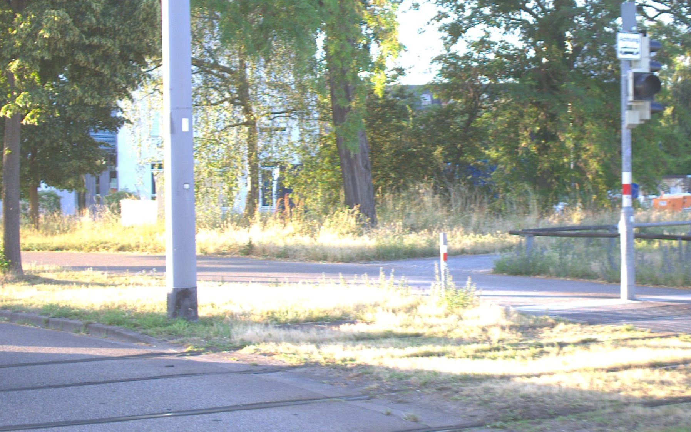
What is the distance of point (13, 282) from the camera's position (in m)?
20.4

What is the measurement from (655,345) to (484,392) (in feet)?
11.5

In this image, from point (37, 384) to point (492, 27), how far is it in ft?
79.4

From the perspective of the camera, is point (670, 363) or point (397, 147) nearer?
point (670, 363)

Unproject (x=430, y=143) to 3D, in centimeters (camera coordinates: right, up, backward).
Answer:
(246, 208, -3807)

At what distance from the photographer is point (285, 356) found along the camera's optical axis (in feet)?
39.3

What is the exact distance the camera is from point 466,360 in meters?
11.7

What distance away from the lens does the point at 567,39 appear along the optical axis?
35944mm

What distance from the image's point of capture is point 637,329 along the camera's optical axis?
45.8ft

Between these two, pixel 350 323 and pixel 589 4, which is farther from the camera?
pixel 589 4

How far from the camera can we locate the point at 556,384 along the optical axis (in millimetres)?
10080

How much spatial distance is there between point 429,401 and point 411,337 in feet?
13.5

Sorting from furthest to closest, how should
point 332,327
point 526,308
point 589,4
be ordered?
1. point 589,4
2. point 526,308
3. point 332,327

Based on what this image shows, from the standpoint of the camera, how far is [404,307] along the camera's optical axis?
15.7 metres

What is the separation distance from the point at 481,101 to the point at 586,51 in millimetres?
5005

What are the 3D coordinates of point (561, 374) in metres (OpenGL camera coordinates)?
(1.76, -1.29, -10.79)

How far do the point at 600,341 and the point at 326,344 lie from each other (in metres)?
2.71

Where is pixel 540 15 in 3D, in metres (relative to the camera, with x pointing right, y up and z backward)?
(5.68, 5.79, -38.39)

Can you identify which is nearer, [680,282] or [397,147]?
[680,282]

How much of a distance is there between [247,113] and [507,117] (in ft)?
23.0

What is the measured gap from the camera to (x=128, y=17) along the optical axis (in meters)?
19.6

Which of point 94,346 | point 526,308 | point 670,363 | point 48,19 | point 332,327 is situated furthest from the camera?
point 48,19

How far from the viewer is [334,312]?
1536 cm
